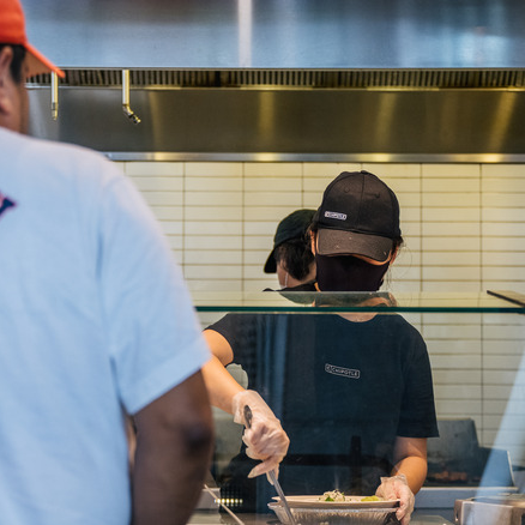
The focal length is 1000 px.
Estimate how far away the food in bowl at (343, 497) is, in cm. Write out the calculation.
Opposite edges: (318, 498), (381, 498)
True size ≈ 11.6 cm
Size in the image = 381 - 318 = 63 px
Depth = focal length * true size / size in the image = 1000 * 11.6 / 63 = 184.1 cm
